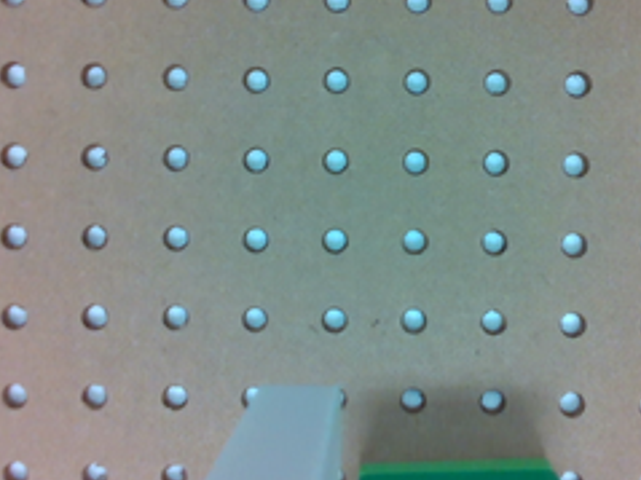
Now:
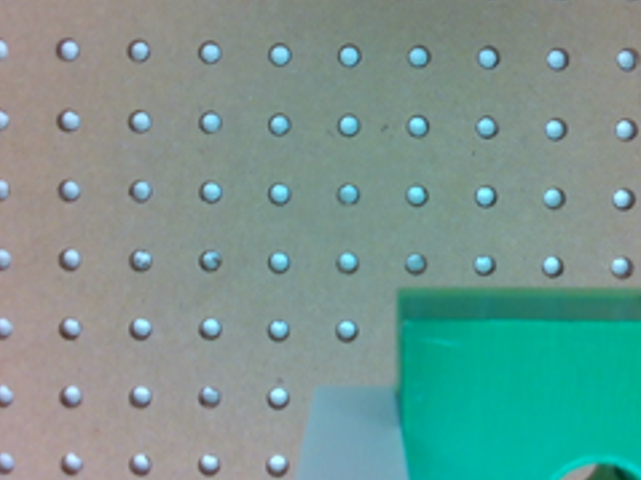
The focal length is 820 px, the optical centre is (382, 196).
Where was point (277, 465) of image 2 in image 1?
out of view
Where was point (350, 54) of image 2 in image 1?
[335, 238]
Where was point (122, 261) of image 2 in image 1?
[71, 477]
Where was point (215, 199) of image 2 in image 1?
[180, 405]
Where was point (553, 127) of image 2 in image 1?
[570, 321]
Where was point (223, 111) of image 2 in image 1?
[190, 305]
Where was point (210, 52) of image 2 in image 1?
[175, 236]
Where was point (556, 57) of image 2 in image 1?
[572, 242]
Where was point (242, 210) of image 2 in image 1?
[211, 418]
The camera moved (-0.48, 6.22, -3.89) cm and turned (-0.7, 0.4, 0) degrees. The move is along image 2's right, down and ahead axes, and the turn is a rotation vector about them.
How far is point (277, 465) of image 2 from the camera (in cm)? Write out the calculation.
Match in image 1: out of view, so can't triangulate
Depth by eye ~ 31.0 cm
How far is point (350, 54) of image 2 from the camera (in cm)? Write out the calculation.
Match in image 1: (335, 238)
Lens distortion: small
With the camera's turn undone = (335, 238) rotated by (0.7, -0.4, 0) degrees = (329, 228)
Disparity in y = 228 - 54 = 174 px
Pixels from centre = 228 - 196 = 32 px
Depth = (focal length * move down - pixels from centre * move ahead) / disparity = (820 * 6.22 - 32 * (-3.89)) / 174 = (5100.4 - (-124.48)) / 174 = 5224.88 / 174 = 30.0 cm
